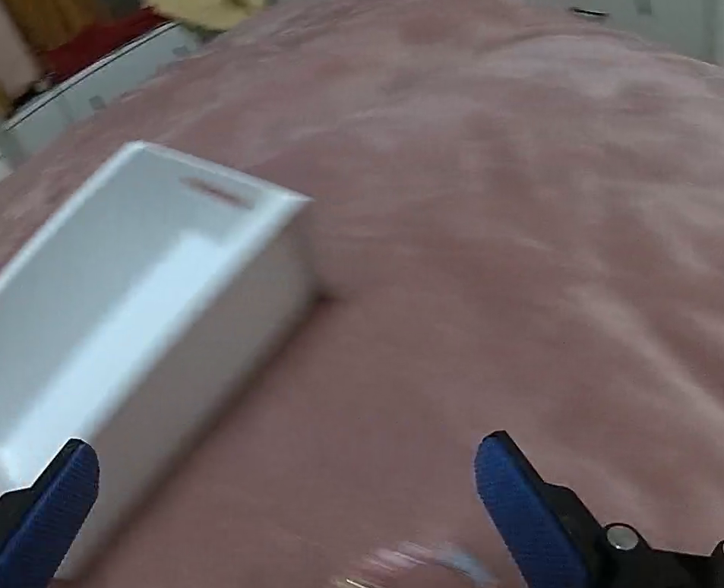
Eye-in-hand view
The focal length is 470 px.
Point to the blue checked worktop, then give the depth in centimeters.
This photo doesn't show any blue checked worktop.
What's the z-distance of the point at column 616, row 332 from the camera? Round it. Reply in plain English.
Relative to the camera, the point at column 616, row 332 sits at a depth of 25 cm.
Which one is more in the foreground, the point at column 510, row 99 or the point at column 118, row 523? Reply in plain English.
The nearer to the camera, of the point at column 510, row 99 and the point at column 118, row 523, is the point at column 118, row 523.
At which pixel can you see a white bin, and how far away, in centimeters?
column 153, row 346, 21 cm
